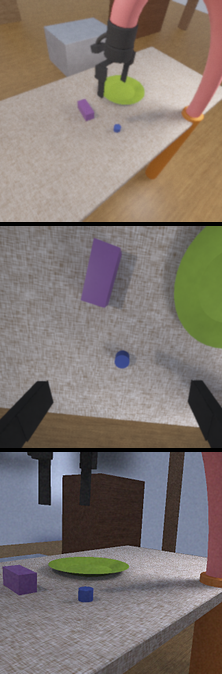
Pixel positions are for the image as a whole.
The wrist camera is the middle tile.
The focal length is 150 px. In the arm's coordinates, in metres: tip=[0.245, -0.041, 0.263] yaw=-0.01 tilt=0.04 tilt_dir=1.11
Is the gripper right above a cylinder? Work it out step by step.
Cylinder: pixel (122, 359)
Spot straight below the gripper: (125, 329)
Offset right in the image ≈ -0.007 m
Offset up in the image ≈ -0.052 m
Image right, in the arm's axes = (cos(yaw), sin(yaw)) = (cos(-0.01), sin(-0.01)) = (1.000, -0.010)
Image up, in the arm's axes = (-sin(yaw), cos(yaw)) = (0.010, 1.000)
Move = offset right × image right + offset up × image up = -0.007 × (1.000, -0.010) + (-0.052) × (0.010, 1.000) = (-0.008, -0.052) m
Target = tip + move = (0.245, -0.041) + (-0.008, -0.052) = (0.237, -0.093) m
Distance to move = √((-0.008)² + (-0.052)²) = 0.053 m
Lined up (within 0.02 m)? 0.053 ≥ 0.02, so no
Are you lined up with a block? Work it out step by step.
Block: pixel (101, 273)
Spot straight below the gripper: (125, 329)
Offset right in the image ≈ -0.031 m
Offset up in the image ≈ 0.095 m
Image right, in the arm's axes = (cos(yaw), sin(yaw)) = (cos(-0.01), sin(-0.01)) = (1.000, -0.010)
Image up, in the arm's axes = (-sin(yaw), cos(yaw)) = (0.010, 1.000)
Move = offset right × image right + offset up × image up = -0.031 × (1.000, -0.010) + 0.095 × (0.010, 1.000) = (-0.030, 0.095) m
Target = tip + move = (0.245, -0.041) + (-0.030, 0.095) = (0.215, 0.054) m
Distance to move = √((-0.030)² + 0.095²) = 0.100 m
Lined up (within 0.02 m)? 0.100 ≥ 0.02, so no
